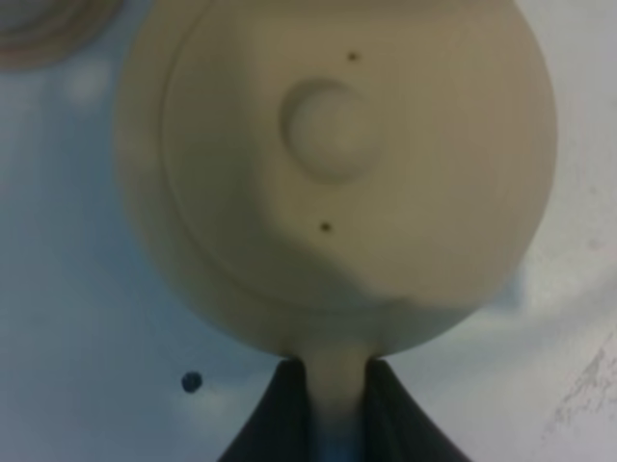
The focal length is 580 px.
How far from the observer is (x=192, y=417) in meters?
0.189

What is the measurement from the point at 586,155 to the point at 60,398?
0.182m

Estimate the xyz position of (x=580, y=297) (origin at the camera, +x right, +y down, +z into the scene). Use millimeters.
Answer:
(85, 20, 187)

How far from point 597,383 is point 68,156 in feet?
0.598

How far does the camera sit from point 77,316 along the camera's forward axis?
18.6cm

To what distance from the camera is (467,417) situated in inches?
7.64

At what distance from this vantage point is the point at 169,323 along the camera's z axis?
0.186 m

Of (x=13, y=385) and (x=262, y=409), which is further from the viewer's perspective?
(x=13, y=385)

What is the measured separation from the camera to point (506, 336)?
189mm

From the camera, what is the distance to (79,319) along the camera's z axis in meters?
0.187

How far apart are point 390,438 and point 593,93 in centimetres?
13.5

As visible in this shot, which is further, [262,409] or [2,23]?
[2,23]

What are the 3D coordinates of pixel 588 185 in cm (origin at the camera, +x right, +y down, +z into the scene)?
(8.4, -1.5, 18.1)

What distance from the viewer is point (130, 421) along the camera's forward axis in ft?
0.625

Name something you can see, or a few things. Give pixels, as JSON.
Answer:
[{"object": "knobbed lid", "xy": [334, 130]}]

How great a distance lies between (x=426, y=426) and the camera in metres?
0.092

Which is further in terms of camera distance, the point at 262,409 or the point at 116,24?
the point at 116,24

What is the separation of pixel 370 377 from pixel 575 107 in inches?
4.56
